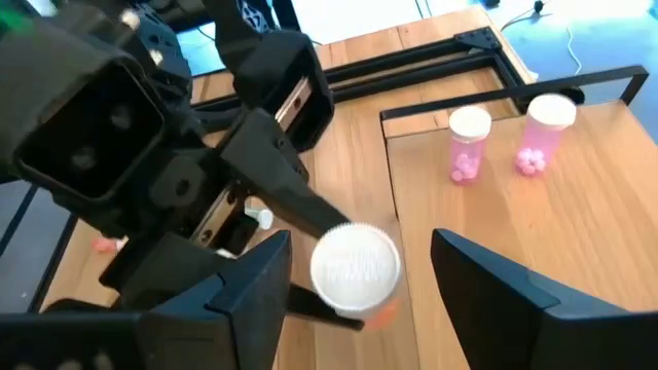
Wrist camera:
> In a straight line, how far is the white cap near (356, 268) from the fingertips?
approx. 0.5 in
